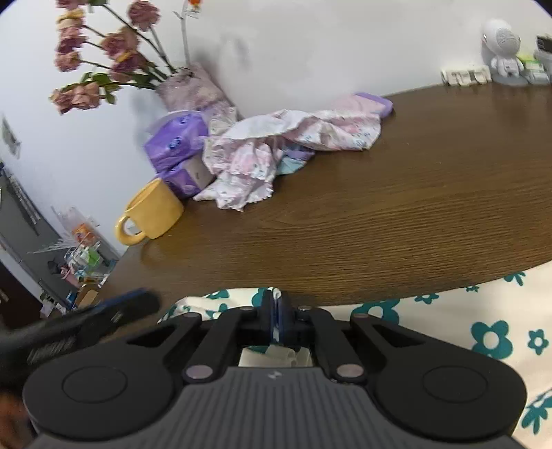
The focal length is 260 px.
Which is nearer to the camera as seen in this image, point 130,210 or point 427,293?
point 427,293

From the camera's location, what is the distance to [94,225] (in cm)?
139.2

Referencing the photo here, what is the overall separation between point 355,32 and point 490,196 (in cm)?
42.5

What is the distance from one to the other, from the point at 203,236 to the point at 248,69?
413 millimetres

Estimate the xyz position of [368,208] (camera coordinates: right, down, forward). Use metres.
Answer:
(0.089, -0.025, 0.237)

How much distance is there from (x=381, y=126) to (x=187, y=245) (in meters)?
0.342

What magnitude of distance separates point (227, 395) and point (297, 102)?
599mm

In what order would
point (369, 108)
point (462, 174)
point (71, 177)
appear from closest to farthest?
point (462, 174)
point (369, 108)
point (71, 177)

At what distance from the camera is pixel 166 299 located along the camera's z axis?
0.288 m

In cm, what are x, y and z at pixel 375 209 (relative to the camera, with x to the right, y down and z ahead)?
(9.4, -2.3, 23.1)

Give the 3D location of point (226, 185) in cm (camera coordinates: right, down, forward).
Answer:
(-7.5, -7.3, 38.0)

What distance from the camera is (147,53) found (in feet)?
1.406

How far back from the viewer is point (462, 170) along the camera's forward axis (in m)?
0.204

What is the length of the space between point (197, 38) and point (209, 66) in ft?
0.275

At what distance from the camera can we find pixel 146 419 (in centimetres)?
3.5

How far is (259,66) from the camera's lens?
19.46 inches

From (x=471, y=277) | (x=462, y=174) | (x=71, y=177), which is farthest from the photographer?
(x=71, y=177)

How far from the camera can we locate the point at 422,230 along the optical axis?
0.607 feet

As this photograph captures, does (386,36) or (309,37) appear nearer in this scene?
(386,36)

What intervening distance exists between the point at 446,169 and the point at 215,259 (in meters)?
0.278

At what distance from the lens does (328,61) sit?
44.6 cm

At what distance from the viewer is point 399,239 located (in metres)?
0.192

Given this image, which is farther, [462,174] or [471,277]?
[462,174]
